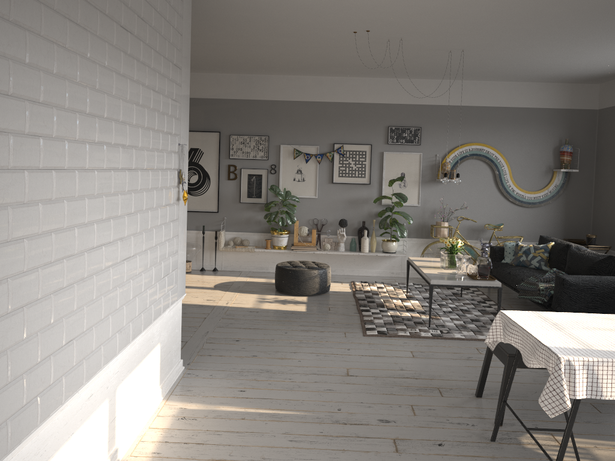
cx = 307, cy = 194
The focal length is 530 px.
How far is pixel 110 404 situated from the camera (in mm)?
2741

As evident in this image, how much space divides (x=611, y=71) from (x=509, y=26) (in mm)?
2808

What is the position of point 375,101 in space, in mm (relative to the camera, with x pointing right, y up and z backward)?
(1019, 1395, -8011)

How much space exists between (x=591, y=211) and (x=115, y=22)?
7.59 meters

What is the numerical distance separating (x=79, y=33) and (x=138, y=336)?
1.72m

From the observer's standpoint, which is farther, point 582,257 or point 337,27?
point 582,257

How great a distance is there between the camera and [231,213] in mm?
8146

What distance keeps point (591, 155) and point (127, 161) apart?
7.35m

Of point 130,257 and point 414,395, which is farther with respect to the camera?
point 414,395

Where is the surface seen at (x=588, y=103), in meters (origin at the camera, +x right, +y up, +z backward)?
(4.19, 1.35, -7.93)

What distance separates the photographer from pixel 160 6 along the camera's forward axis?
3.26 m

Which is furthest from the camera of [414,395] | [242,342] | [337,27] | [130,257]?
[337,27]

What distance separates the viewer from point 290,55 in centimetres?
660

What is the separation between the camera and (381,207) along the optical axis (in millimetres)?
8075

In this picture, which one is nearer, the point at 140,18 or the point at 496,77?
the point at 140,18

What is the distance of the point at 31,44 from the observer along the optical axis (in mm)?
1845

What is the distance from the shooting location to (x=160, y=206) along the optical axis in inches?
134

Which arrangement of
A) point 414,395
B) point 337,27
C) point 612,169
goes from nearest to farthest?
point 414,395
point 337,27
point 612,169

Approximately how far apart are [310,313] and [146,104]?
11.4 ft

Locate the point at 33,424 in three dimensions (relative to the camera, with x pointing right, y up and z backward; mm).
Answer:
(-1001, -844, -1944)

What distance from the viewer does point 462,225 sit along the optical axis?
26.4 feet

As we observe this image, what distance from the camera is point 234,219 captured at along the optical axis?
815 centimetres

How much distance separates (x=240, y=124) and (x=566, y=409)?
6.46 meters
